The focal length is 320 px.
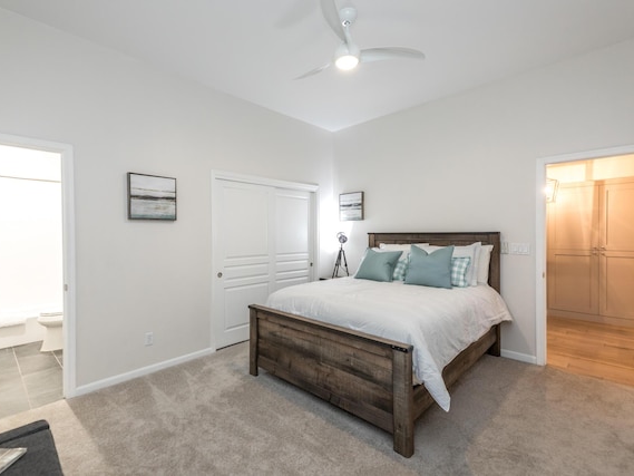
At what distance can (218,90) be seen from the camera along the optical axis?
352cm

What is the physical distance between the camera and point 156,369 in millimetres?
3027

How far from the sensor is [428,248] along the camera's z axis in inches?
143

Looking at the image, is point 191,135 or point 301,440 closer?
point 301,440

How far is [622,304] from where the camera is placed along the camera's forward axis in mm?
4319

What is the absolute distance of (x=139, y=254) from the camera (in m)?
2.91

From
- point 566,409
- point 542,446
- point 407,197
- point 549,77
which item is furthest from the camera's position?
point 407,197

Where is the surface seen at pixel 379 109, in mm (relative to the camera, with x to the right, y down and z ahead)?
(786, -1631, 4145)

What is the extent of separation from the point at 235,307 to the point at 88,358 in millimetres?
1519

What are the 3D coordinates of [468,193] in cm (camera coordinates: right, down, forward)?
(168, -50, 367)

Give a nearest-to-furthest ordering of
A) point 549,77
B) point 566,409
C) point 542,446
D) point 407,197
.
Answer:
1. point 542,446
2. point 566,409
3. point 549,77
4. point 407,197

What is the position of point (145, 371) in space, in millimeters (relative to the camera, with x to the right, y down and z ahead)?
(-1605, 1247, 2950)

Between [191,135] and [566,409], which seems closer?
[566,409]

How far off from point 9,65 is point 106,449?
8.89 feet

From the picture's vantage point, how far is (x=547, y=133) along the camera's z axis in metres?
3.18

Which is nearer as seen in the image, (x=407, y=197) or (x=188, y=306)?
(x=188, y=306)

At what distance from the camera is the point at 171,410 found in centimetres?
236

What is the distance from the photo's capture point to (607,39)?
2753mm

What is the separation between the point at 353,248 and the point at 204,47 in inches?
123

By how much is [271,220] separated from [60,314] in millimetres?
2599

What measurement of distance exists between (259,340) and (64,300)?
5.31ft

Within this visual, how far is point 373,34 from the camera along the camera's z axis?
2.56 metres

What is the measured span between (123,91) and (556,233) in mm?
5653
